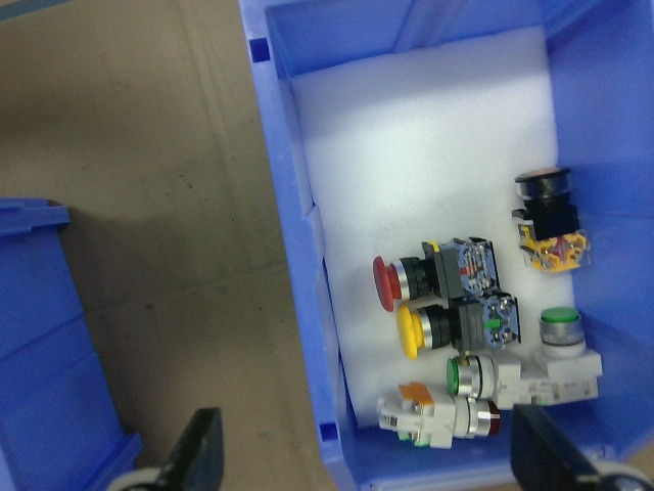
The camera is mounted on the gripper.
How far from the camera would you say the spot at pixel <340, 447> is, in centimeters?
Its depth is about 24cm.
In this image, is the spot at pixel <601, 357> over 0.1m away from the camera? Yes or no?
Yes
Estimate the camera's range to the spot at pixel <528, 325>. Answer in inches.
Around 14in.
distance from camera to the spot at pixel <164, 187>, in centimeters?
Close to 36cm.
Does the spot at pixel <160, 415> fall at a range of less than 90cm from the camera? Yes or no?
Yes
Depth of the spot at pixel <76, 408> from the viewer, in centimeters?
33cm, roughly.
